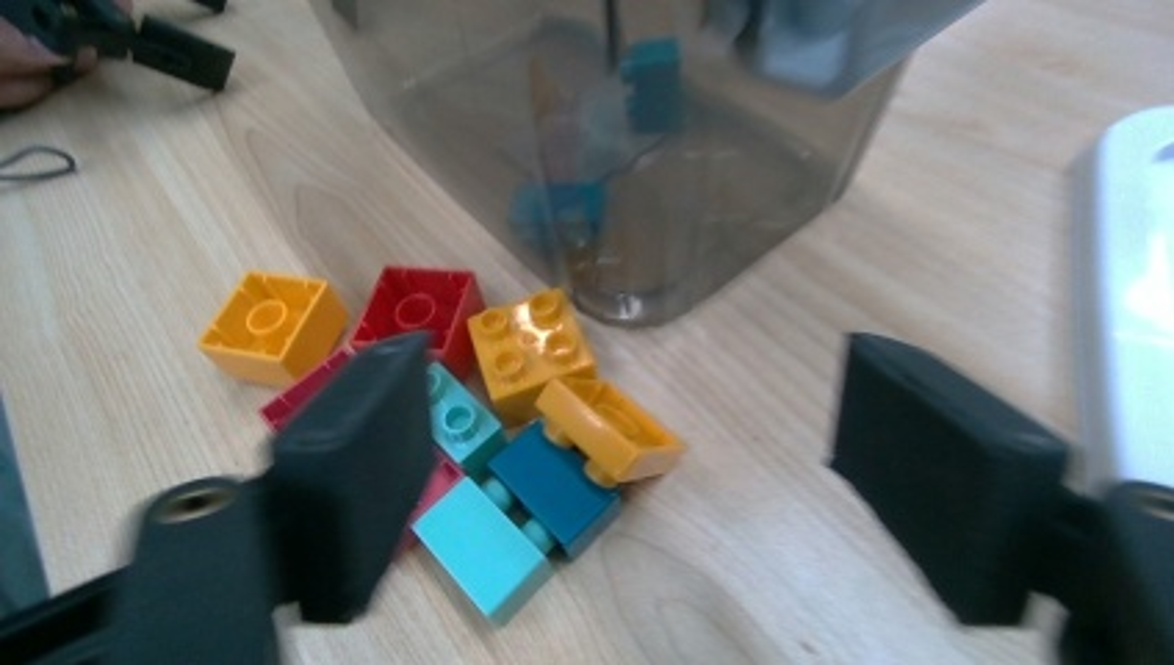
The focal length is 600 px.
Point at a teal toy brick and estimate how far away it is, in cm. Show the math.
Position in the image: (494, 563)
Edge pixels: (440, 503), (527, 600)
Span in pixels = √((527 − 440)² + (600 − 503)²) = 130 px
Real span ≈ 3.2 cm
Distance = focal length × real span / span in pixels = 600 × 3.2 / 130 = 14.8 cm
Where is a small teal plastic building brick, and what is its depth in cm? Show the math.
Position in the image: (535, 466)
Edge pixels: (507, 447), (601, 528)
Span in pixels = √((601 − 507)² + (528 − 447)²) = 124 px
Real span ≈ 3.3 cm
Distance = focal length × real span / span in pixels = 600 × 3.3 / 124 = 16.0 cm
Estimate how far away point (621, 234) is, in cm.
15.6
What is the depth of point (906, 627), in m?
0.14
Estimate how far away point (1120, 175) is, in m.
0.21
